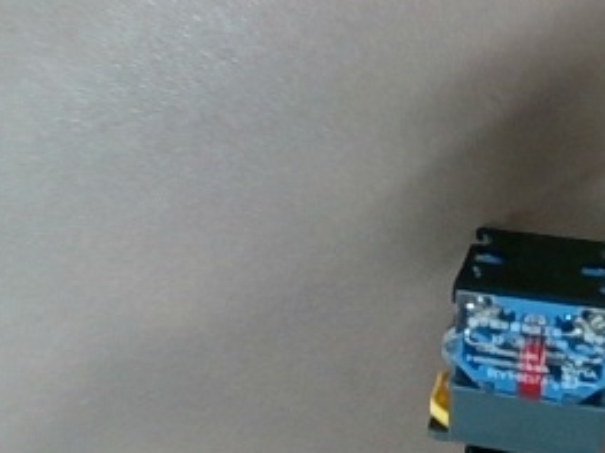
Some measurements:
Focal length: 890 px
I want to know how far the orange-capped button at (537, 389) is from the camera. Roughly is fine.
~18 centimeters
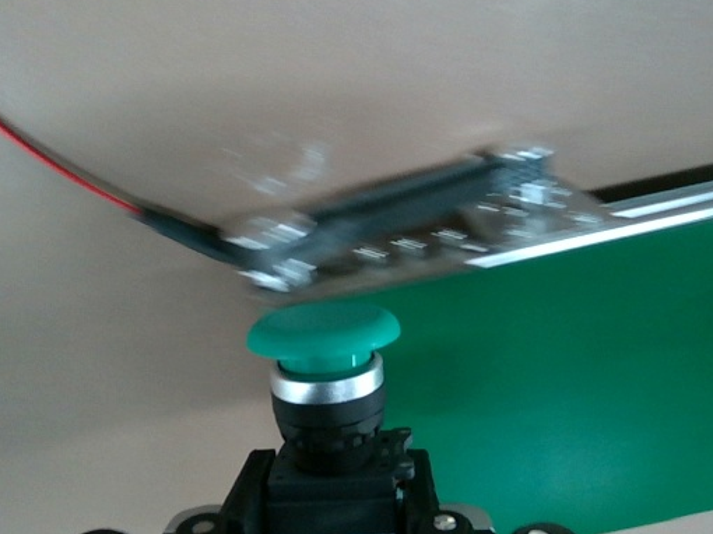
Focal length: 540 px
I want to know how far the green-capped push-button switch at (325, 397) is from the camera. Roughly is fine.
~13 centimeters
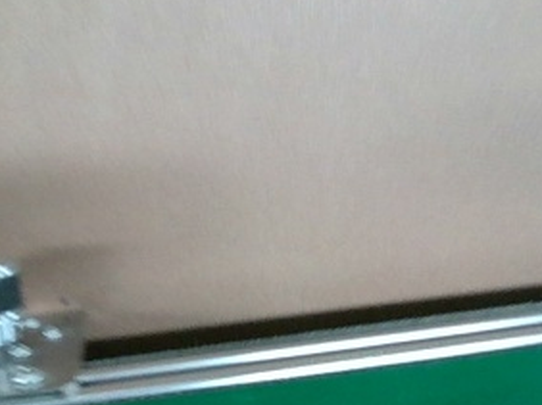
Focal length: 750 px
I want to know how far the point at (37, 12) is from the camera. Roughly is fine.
~22 centimeters
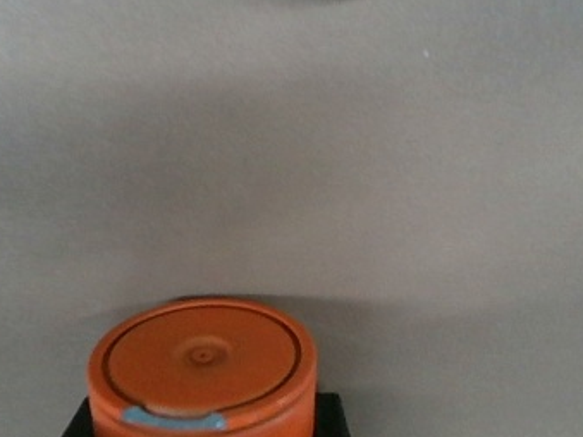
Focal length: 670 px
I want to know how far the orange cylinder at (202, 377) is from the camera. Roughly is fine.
~13 centimeters
